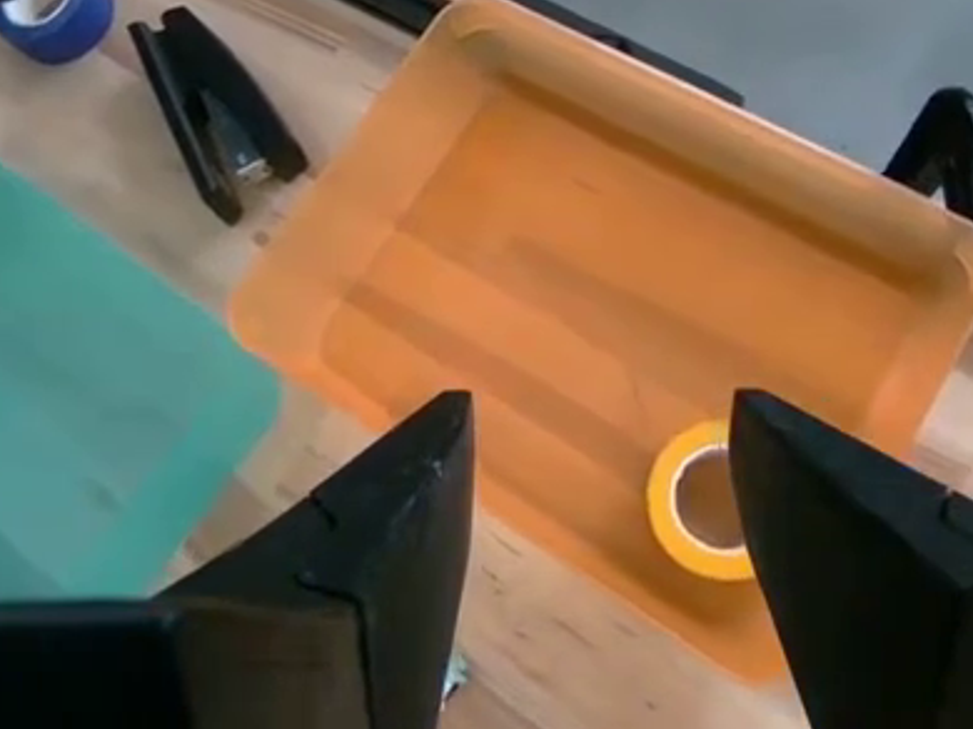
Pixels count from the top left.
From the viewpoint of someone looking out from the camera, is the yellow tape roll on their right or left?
right
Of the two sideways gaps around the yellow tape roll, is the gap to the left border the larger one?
yes
